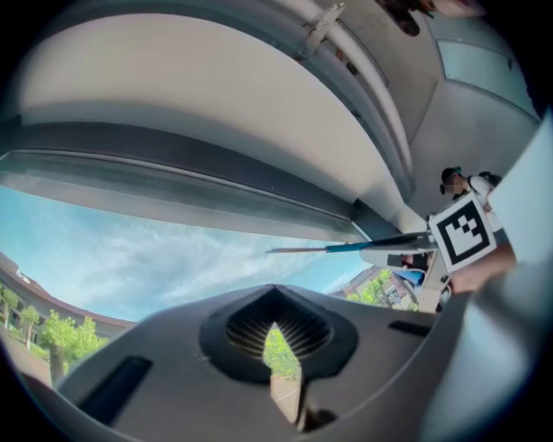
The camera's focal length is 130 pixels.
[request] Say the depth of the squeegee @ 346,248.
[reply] Depth: 22.2 cm.
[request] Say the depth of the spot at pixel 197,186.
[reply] Depth: 29.5 cm.
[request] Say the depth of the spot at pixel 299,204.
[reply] Depth: 45.1 cm.
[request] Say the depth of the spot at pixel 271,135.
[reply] Depth: 31.4 cm.
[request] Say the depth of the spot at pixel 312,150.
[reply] Depth: 38.1 cm.
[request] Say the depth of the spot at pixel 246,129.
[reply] Depth: 28.5 cm.
